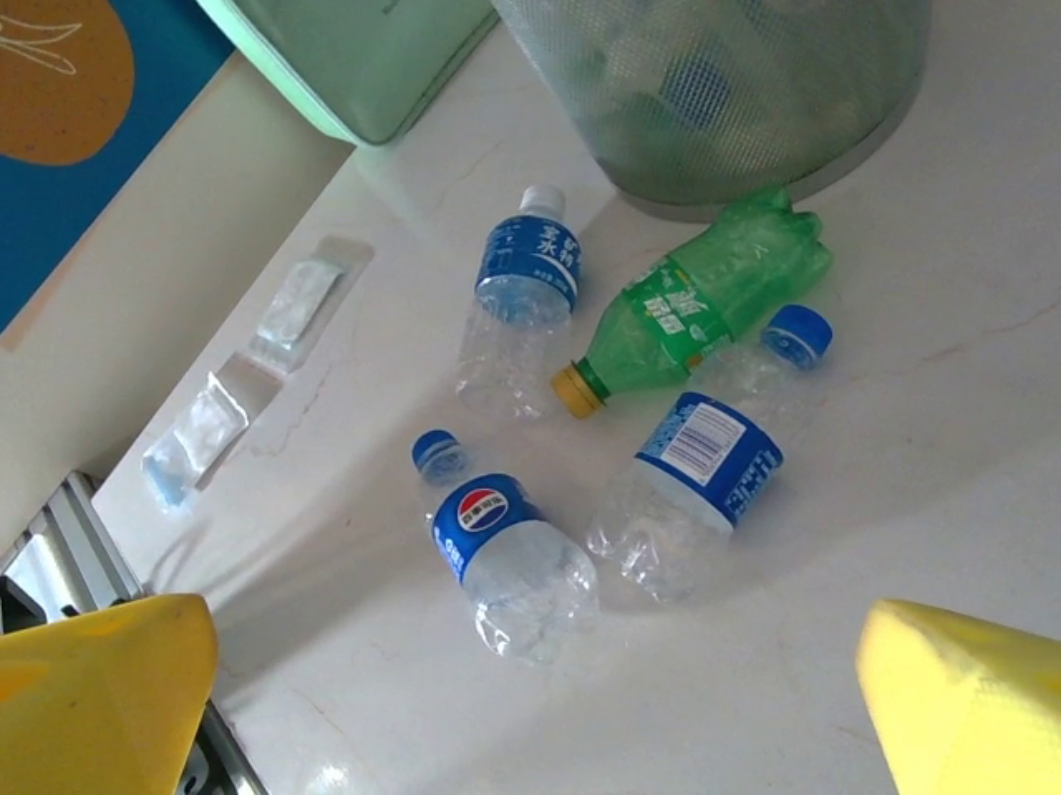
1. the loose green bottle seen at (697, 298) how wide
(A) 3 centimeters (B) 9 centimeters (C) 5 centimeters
(C) 5 centimeters
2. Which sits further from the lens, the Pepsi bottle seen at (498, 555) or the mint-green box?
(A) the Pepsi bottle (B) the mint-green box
(B) the mint-green box
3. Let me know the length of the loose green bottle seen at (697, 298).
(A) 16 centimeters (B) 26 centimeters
(A) 16 centimeters
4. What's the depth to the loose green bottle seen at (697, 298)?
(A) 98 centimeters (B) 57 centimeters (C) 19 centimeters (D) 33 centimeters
(D) 33 centimeters
